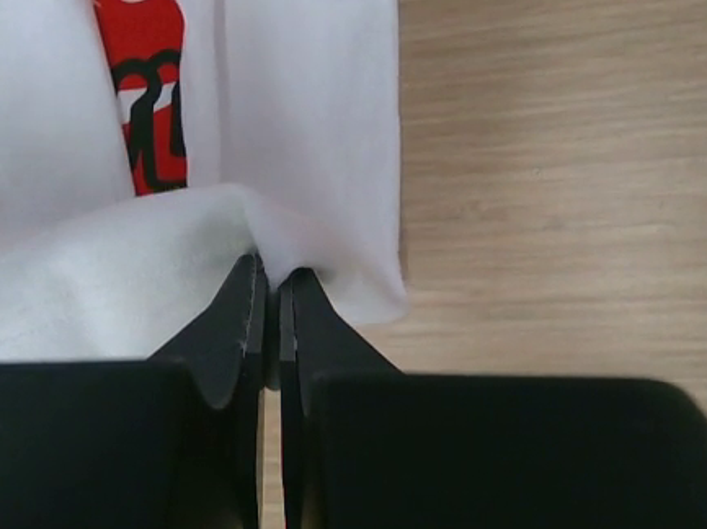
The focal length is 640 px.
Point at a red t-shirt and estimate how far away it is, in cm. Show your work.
Location: (141, 20)
Endpoints: (109, 69), (181, 52)
Apparent size = √((181 - 109)² + (69 - 52)²) = 74 px
Real size ≈ 3.7 cm
Distance = focal length · real size / apparent size = 640 · 3.7 / 74 = 32.0 cm
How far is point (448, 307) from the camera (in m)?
0.294
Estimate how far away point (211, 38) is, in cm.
29.5
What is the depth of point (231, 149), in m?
0.302
